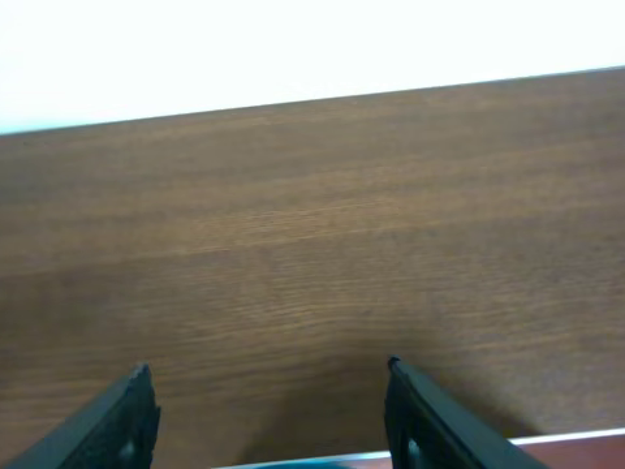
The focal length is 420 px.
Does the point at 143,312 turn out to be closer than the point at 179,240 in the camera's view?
Yes

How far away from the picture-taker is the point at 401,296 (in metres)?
0.29

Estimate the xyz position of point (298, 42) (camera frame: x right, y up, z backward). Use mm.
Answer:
(-12, 155, -340)

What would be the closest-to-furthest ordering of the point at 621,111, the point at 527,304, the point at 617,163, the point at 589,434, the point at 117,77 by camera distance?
the point at 589,434
the point at 527,304
the point at 117,77
the point at 617,163
the point at 621,111

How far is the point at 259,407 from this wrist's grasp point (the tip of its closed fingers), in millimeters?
174

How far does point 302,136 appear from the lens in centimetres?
37.0

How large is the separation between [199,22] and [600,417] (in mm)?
370

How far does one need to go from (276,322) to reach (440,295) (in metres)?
0.11

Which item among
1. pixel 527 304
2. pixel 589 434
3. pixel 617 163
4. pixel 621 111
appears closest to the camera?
pixel 589 434

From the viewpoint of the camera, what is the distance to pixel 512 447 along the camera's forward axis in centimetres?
6.2

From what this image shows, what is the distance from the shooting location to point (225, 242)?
31.1 centimetres

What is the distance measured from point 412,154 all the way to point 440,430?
12.46 inches

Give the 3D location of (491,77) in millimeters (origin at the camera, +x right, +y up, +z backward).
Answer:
(166, 147, -409)

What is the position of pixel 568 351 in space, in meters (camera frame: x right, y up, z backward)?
(0.161, -0.074, -0.280)

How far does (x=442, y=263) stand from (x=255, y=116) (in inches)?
8.06

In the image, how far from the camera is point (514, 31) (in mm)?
369

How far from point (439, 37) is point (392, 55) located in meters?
0.04

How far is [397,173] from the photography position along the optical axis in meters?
0.35

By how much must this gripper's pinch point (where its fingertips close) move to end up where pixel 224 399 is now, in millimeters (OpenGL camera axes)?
(-44, -67, -160)

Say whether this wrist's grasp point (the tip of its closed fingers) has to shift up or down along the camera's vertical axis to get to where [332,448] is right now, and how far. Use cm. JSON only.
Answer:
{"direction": "down", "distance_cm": 8.9}

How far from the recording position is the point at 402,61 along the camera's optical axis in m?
0.38

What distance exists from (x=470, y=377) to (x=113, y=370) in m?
0.22

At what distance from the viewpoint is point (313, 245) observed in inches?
12.33

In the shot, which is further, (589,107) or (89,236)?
(589,107)

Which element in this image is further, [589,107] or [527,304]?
[589,107]

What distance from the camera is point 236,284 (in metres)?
0.29

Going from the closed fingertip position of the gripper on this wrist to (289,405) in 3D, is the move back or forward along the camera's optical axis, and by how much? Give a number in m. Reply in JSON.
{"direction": "forward", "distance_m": 0.159}
